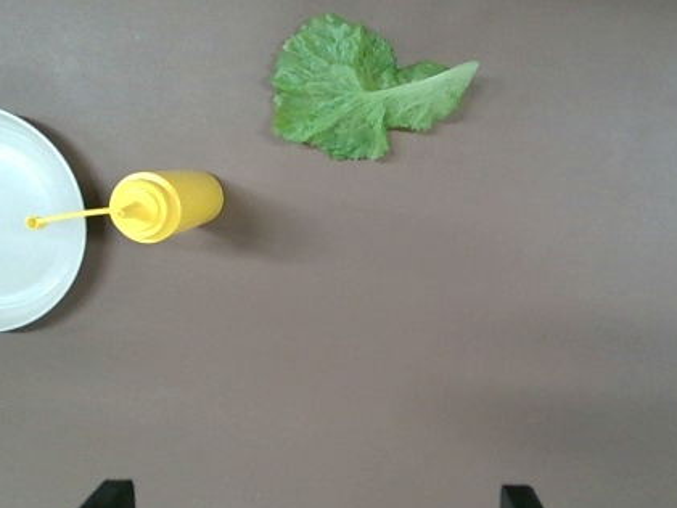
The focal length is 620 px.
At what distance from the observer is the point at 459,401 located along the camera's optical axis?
571 millimetres

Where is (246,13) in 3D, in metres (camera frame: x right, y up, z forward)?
(-0.077, 0.205, 0.538)

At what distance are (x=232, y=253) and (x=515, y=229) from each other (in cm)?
25.4

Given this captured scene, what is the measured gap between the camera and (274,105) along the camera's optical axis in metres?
0.547

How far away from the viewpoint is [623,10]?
51.8 centimetres

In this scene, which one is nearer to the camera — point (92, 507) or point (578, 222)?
point (92, 507)

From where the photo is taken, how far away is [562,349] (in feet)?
1.835

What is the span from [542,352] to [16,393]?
1.625ft

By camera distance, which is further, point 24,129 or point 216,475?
point 216,475

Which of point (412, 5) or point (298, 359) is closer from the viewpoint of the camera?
point (412, 5)

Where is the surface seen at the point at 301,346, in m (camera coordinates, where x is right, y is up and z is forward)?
(-0.033, -0.085, 0.573)

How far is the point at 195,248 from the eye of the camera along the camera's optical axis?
22.33 inches

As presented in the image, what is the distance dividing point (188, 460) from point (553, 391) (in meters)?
0.351

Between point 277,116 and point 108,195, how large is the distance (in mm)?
169

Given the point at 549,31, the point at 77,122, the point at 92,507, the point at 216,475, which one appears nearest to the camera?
the point at 92,507

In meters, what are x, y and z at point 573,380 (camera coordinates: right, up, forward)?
(0.217, -0.117, 0.562)

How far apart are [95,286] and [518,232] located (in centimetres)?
38.7

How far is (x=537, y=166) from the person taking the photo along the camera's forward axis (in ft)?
1.771

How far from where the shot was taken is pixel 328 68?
52.5 centimetres

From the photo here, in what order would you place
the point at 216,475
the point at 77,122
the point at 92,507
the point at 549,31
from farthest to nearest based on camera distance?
the point at 216,475, the point at 77,122, the point at 549,31, the point at 92,507

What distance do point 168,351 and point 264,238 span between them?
0.460 ft

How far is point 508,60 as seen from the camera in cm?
53.0

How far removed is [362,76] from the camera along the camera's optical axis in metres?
0.523
